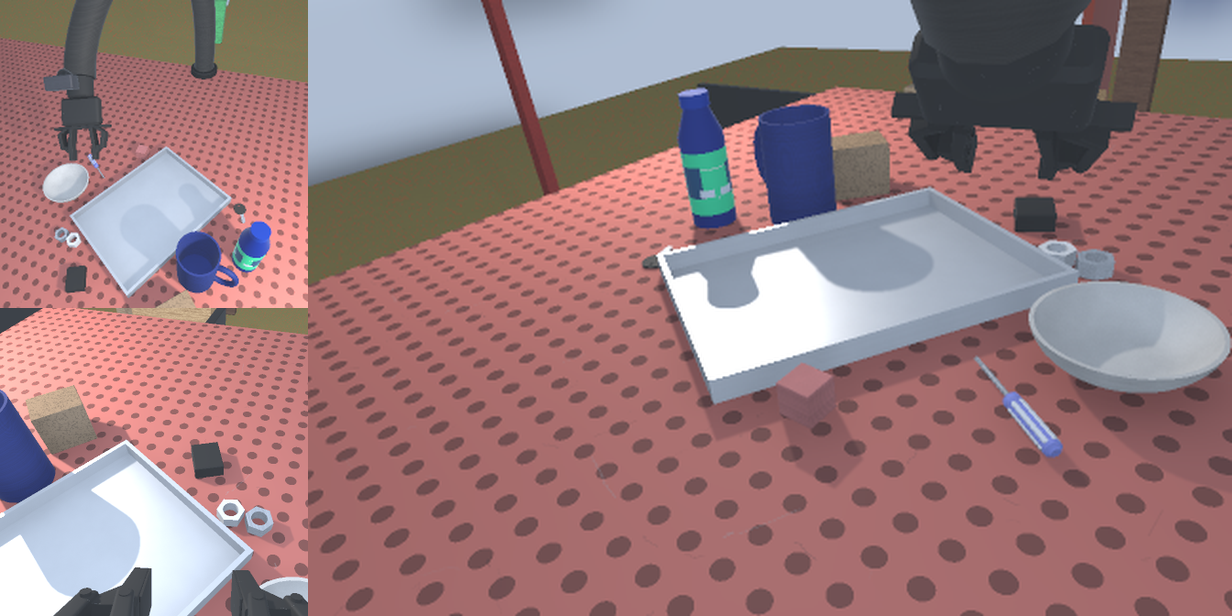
Distance of the tray near (49, 565) from the lens? Answer in a sentence.
Answer: The z-distance from the camera to the tray near (49, 565) is 29.0 cm.
Camera-to-nut near (233, 507) range? Answer in a sentence.
Answer: Looking through the camera, the nut near (233, 507) is about 29.5 cm away.
From the camera's point of view, how much farther is the box near (60, 419) than pixel (142, 519)? Answer in a sentence.
Answer: The depth of the box near (60, 419) minus the depth of pixel (142, 519) comes out to 6.8 cm.
